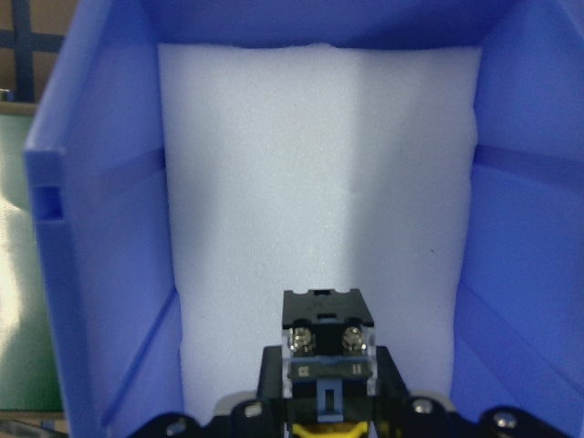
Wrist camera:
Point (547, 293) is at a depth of 18.6 centimeters.
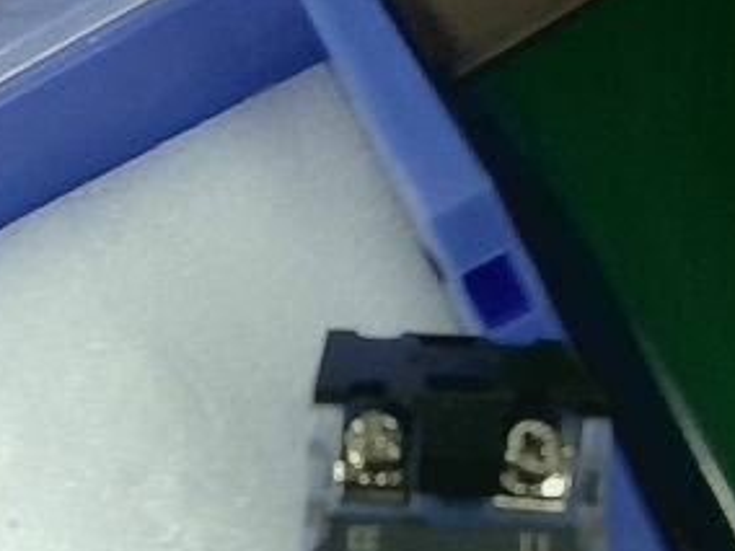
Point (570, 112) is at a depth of 25.1 centimeters.
